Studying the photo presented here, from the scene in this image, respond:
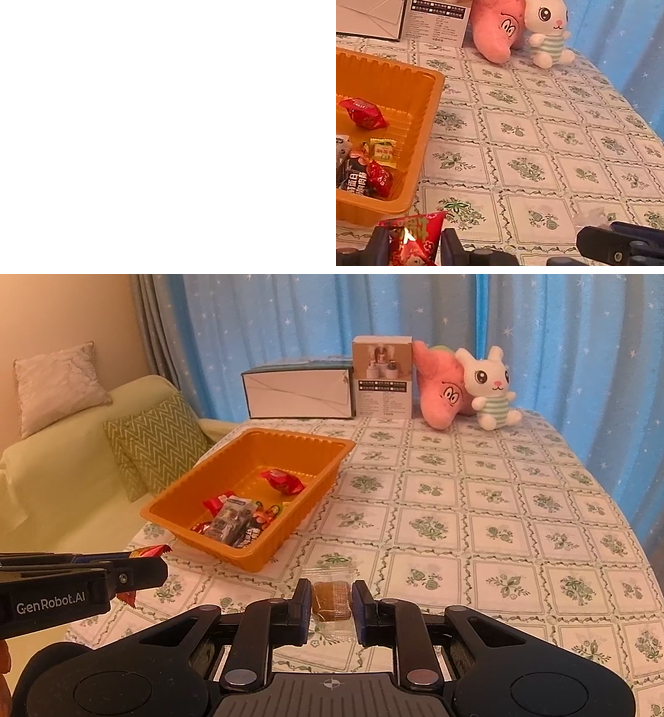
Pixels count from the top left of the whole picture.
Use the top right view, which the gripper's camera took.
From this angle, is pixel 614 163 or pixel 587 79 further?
pixel 587 79

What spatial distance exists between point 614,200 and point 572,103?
0.248 meters

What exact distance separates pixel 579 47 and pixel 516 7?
37.5 cm

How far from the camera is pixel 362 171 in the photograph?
349 millimetres

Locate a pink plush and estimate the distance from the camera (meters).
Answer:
[498,13], 0.737 meters

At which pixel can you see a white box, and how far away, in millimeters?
(337, 4), 607 millimeters

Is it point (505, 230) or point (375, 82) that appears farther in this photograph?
point (375, 82)

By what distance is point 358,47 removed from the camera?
0.619 m

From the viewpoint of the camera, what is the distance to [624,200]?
0.497 meters

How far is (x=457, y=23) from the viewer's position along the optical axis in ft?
2.351

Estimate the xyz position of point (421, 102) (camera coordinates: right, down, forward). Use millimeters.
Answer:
(-107, -43, 485)

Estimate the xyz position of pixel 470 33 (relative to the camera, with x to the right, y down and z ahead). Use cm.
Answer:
(-6.1, -22.1, 77.4)

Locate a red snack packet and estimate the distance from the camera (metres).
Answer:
[414,253], 0.133 metres

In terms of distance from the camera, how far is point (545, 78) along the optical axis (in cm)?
75.0

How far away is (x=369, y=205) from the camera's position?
268 millimetres

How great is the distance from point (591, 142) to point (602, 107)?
0.499 feet

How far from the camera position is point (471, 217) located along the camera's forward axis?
15.01 inches

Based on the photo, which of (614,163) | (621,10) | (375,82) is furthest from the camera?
(621,10)

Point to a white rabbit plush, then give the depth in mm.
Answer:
(547,23), 734 mm

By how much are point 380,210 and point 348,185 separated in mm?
88

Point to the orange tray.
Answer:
(412,128)

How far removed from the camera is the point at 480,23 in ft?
2.414
